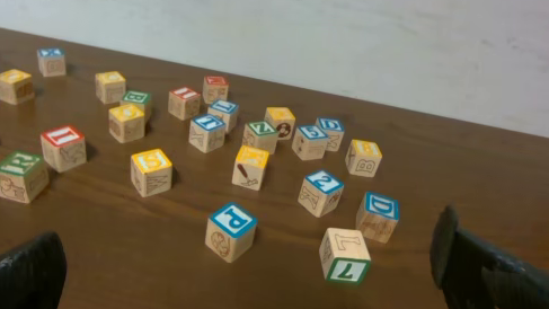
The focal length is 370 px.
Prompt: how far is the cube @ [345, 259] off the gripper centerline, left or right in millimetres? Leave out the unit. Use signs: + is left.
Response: -77

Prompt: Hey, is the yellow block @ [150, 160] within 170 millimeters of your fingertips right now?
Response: No.

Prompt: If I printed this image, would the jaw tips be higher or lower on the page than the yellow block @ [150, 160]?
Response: Lower.

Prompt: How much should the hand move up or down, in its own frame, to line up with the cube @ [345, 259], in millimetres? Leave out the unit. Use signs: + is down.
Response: 138

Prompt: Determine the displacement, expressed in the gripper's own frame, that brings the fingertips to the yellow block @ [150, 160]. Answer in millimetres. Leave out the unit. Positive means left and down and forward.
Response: [91, 98, 229]

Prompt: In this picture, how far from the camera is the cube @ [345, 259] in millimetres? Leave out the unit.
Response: 284

